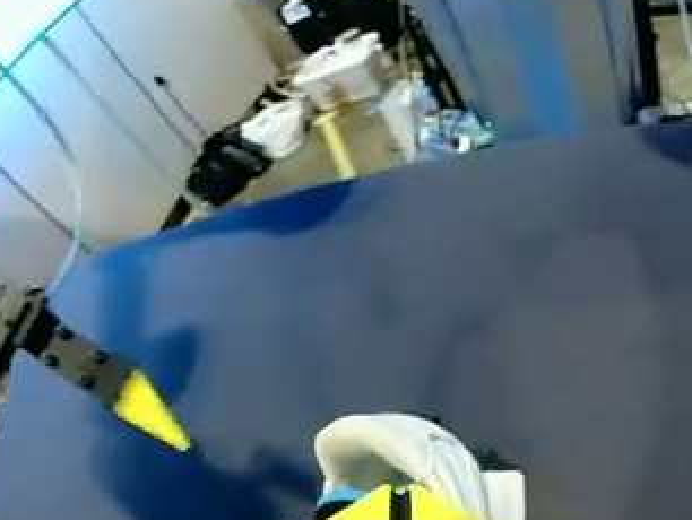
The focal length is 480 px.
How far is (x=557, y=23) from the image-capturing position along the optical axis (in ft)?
1.867

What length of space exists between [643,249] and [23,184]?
214.8cm

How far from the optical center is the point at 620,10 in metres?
0.576

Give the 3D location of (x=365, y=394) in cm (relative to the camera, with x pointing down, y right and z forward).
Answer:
(9.6, 1.3, 33.4)

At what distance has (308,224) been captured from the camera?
498mm

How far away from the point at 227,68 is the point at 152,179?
814 mm

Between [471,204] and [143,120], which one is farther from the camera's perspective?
[143,120]

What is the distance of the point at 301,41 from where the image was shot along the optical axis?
244.9 centimetres

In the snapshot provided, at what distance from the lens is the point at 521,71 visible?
0.651 meters

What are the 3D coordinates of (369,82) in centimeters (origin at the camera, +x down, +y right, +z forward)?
(-88.1, 10.0, 225.8)

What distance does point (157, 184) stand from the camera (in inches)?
89.05

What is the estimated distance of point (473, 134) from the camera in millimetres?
1114

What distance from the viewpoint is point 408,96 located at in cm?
157.9

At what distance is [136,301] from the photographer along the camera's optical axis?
592mm

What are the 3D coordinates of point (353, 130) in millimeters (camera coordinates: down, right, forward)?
(-617, 28, 2215)

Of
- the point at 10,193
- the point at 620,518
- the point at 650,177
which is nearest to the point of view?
the point at 620,518

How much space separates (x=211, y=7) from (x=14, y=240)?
1.648m

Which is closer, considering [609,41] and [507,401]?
[507,401]

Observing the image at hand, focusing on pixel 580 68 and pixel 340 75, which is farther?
pixel 340 75

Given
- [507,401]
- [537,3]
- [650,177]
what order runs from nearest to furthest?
[507,401] → [650,177] → [537,3]

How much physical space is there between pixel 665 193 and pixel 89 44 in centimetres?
238.0

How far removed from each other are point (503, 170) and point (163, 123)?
224.6 cm

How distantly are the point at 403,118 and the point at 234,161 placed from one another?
1019 millimetres
